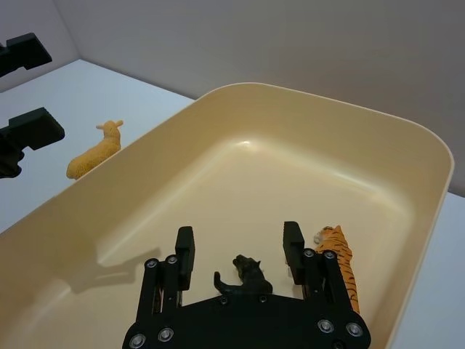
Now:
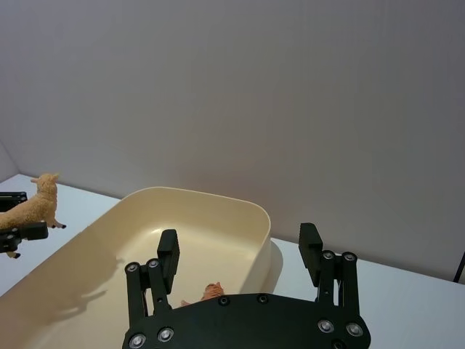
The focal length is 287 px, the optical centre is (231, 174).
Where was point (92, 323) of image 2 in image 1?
[161, 246]
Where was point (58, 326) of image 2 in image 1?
[121, 241]
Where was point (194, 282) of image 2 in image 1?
[295, 220]
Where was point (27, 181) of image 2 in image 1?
[89, 68]
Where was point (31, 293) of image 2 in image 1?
[91, 196]
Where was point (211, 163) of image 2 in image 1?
[348, 52]
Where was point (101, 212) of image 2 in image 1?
[170, 113]
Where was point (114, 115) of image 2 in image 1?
out of view
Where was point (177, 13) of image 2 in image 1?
out of view
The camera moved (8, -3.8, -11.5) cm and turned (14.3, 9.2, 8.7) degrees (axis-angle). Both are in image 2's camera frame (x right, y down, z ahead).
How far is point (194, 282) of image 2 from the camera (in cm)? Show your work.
Match in image 1: (295, 220)
Lens distortion: small
Without the rotation = (295, 220) rotated by (-14.3, -9.2, -8.7) degrees = (263, 288)
Shift in x = 263 - 194 = 69 px
Pixels from centre = 263 - 231 = 32 px
Depth = (focal length · move right - pixels from centre · move ahead) / shift = (287 · 8 - 32 · (-11.5)) / 69 = (2296 - (-368)) / 69 = 2664 / 69 = 38.6 cm
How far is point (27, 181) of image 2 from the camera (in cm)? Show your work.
Match in image 1: (89, 68)
Lens distortion: small
Without the rotation = (89, 68) rotated by (-14.3, -9.2, -8.7) degrees = (25, 164)
Shift in y = 164 - 181 = -17 px
Pixels from centre = 164 - 174 = -10 px
Depth = (focal length · move down - pixels from centre · move ahead) / shift = (287 · (-3.8) - (-10) · (-11.5)) / (-17) = (-1090.6 - 115) / (-17) = -1205.6 / (-17) = 70.9 cm
